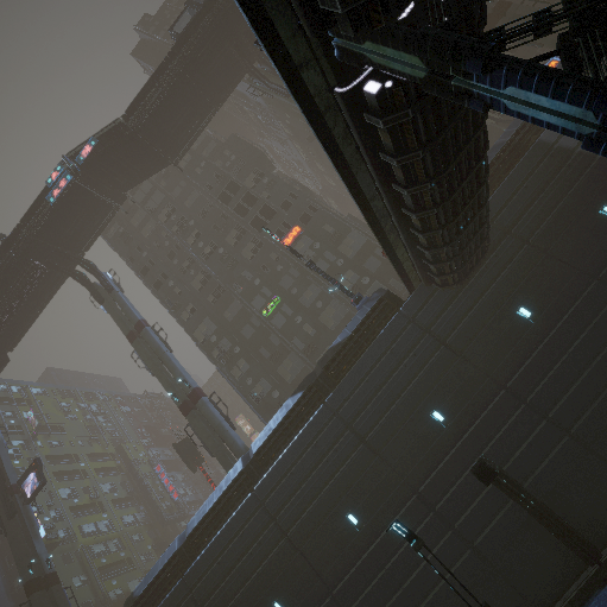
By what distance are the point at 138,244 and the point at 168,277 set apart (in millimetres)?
7036

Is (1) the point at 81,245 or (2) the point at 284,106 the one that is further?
(2) the point at 284,106

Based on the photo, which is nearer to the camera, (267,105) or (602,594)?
(602,594)

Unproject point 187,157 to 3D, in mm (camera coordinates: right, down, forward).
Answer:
(-13394, -16831, 46324)

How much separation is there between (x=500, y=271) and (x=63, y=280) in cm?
3886

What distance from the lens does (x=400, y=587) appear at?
15.2 meters

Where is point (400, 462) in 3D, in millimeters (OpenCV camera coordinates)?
(4476, 7312, 16729)

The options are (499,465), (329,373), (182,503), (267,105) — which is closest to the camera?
(499,465)

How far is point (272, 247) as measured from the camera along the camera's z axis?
38508 mm

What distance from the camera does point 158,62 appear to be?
58031 millimetres

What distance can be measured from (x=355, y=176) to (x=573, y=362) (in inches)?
468

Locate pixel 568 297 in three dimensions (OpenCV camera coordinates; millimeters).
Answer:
(11483, -229, 15803)

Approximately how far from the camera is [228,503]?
66.2 feet

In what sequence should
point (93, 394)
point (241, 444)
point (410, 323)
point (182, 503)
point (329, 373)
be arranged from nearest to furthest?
1. point (410, 323)
2. point (329, 373)
3. point (241, 444)
4. point (182, 503)
5. point (93, 394)

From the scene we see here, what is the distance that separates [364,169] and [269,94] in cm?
2845

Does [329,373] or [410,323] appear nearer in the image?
[410,323]

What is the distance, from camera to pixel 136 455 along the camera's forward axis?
63.3 meters

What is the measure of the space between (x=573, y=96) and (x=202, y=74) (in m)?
34.1

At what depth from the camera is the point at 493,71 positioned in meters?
5.80

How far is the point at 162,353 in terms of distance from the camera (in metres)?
31.0

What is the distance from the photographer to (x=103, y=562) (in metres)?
45.4

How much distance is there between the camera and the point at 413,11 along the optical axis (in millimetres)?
8254

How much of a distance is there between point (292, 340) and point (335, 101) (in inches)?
973
